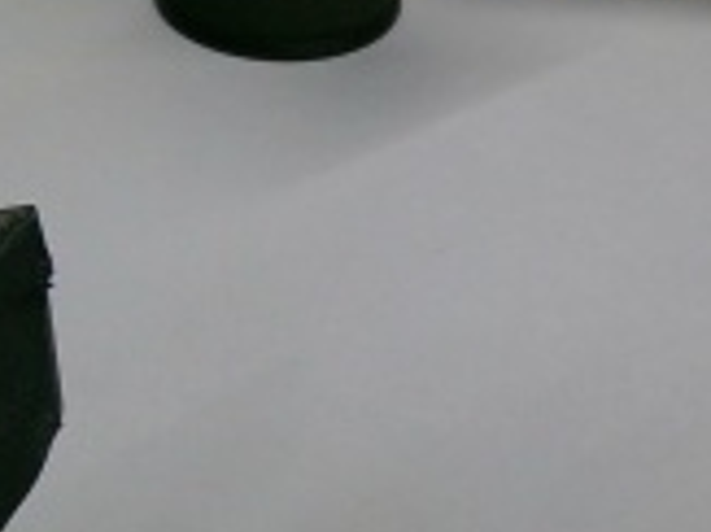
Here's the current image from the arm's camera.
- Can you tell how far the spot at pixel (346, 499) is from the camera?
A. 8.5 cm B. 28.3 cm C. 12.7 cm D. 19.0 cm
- D
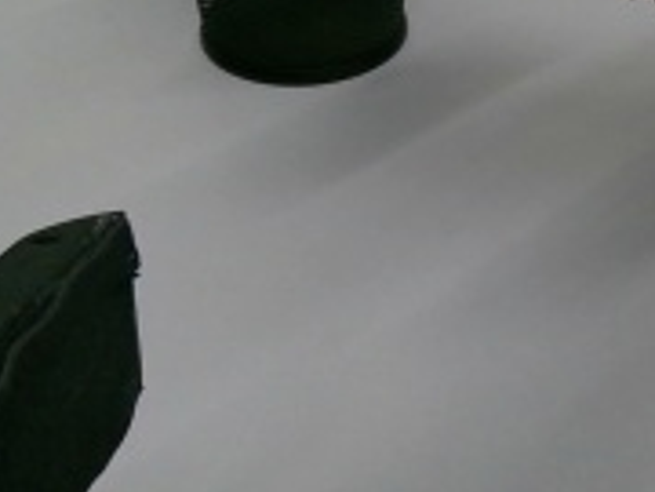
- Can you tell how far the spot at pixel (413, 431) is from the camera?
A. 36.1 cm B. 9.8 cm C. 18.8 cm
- C
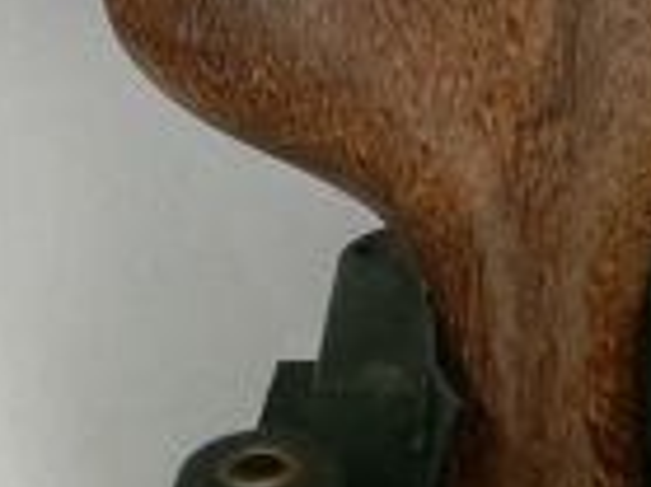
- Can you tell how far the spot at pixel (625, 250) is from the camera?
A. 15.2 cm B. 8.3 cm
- B
